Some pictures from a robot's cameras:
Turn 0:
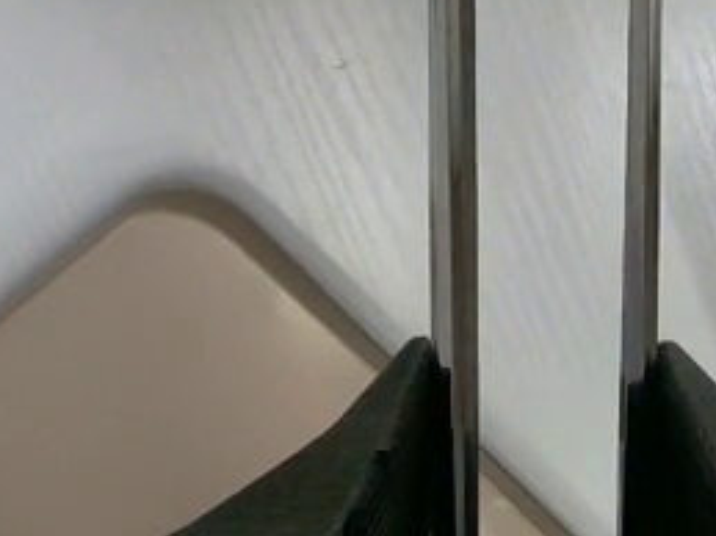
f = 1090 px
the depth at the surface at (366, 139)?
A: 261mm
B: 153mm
A
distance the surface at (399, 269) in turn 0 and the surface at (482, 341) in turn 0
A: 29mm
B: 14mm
A
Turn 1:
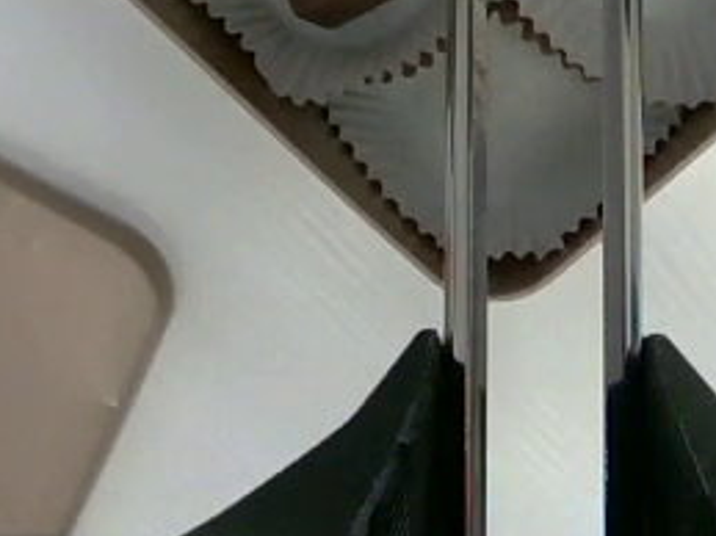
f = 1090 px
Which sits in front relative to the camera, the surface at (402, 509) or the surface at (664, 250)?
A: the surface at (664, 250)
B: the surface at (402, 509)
B
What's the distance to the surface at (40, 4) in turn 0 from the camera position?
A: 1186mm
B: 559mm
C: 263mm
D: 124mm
C
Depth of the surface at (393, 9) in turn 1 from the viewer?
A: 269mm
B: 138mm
A
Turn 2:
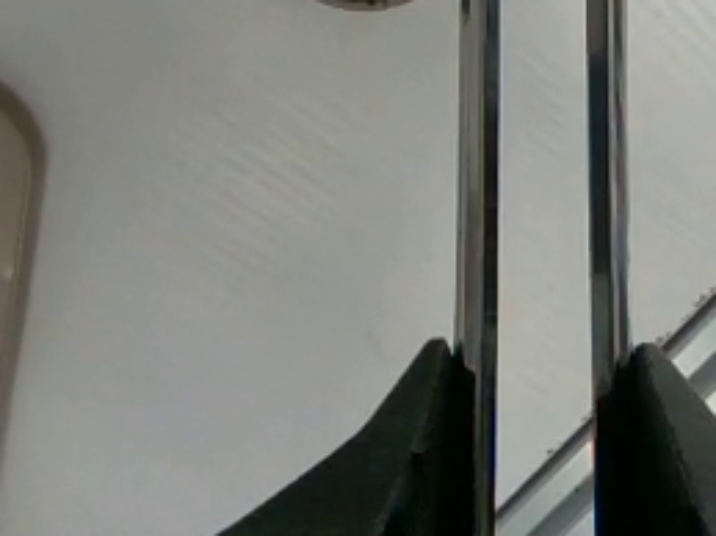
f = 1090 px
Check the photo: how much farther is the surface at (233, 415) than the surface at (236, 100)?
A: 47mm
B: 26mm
A
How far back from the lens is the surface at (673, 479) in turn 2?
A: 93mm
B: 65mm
A
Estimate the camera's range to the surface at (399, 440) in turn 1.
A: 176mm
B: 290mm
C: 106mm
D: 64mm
C
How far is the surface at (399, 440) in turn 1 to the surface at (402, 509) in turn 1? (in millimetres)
14mm
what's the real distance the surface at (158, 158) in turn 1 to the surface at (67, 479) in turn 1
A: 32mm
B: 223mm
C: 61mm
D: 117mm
D
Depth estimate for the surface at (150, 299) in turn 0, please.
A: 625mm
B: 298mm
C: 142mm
B
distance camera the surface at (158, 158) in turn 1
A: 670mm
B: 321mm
B
